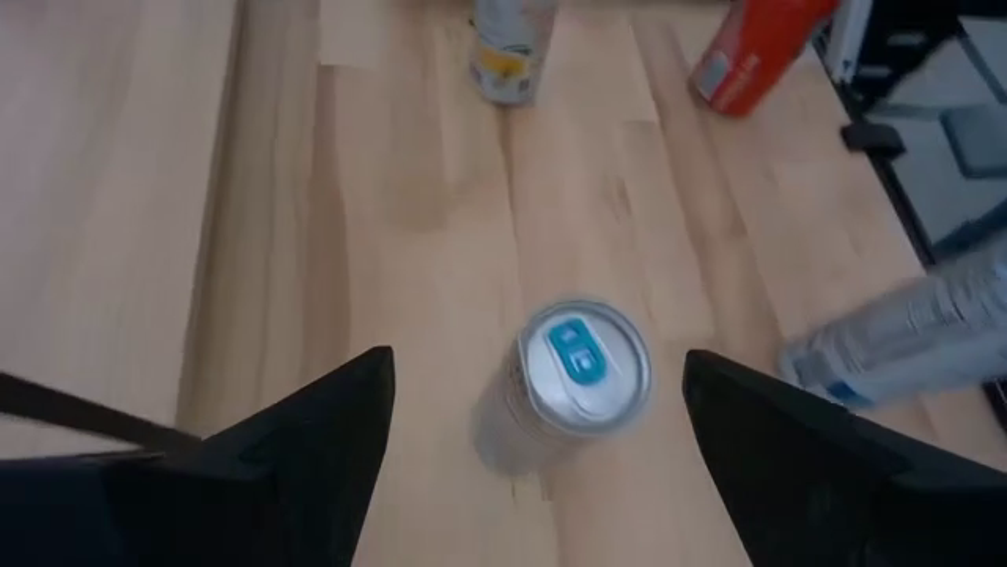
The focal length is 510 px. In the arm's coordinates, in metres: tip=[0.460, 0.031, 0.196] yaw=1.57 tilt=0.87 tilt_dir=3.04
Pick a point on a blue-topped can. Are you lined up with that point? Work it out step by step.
Blue-topped can: at (564, 396)
Spot straight below the gripper: (483, 498)
Gap right in the picture ≈ 0.017 m
Gap up in the picture ≈ 0.018 m
Picture right, in the arm's axes = (cos(yaw), sin(yaw)) = (cos(1.57), sin(1.57)) = (0.001, 1.000)
Picture up, in the arm's axes = (-sin(yaw), cos(yaw)) = (-1.000, 0.001)
Move = gap right × picture right + gap up × picture up = 0.017 × (0.001, 1.000) + 0.018 × (-1.000, 0.001) = (-0.018, 0.017) m
Goal = tip + move = (0.460, 0.031) + (-0.018, 0.017) = (0.442, 0.048) m
Length of the move = √((-0.018)² + 0.017²) = 0.025 m
Lined up (within 0.02 m)? 0.025 ≥ 0.02, so no
